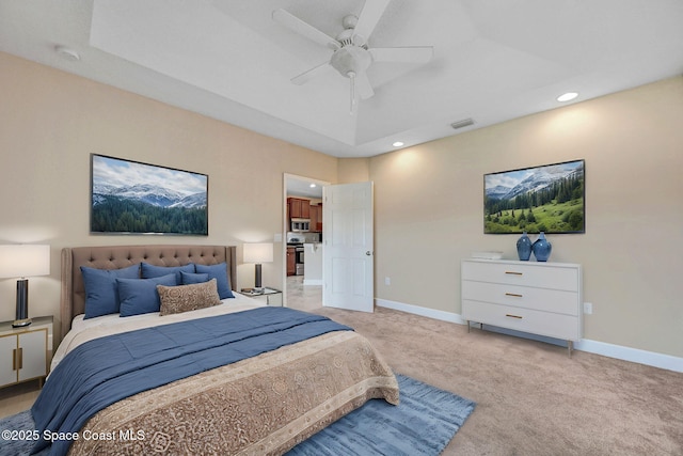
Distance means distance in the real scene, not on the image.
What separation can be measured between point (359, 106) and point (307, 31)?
206 centimetres

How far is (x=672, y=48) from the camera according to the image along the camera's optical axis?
7.69 feet

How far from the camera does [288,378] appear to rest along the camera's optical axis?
1612 millimetres

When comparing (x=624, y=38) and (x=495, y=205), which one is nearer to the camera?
(x=624, y=38)

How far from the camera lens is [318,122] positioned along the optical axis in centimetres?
392

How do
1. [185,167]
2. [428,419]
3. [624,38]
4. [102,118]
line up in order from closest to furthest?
[428,419] < [624,38] < [102,118] < [185,167]

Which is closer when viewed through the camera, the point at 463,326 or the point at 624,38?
the point at 624,38

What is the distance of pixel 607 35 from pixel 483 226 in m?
2.18

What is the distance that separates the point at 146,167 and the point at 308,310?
3047mm

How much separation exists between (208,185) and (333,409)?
9.59 feet

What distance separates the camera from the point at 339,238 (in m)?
5.04

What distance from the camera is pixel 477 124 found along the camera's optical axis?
3820 millimetres

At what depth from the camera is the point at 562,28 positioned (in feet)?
8.00

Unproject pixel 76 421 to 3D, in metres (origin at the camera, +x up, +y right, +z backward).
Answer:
(-0.79, -1.09, -1.21)

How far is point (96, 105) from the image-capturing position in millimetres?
2805

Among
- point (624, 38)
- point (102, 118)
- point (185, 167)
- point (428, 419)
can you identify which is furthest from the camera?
point (185, 167)

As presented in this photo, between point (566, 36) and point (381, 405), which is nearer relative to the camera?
point (381, 405)

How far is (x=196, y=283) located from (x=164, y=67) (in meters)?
1.98

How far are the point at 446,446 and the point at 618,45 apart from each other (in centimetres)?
328

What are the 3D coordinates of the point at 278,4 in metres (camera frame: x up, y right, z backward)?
(1.82, -0.52, -2.41)

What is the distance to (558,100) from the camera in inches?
124

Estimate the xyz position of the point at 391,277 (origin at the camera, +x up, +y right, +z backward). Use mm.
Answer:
(-823, 832, -4930)

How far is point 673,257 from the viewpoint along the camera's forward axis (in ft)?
8.84
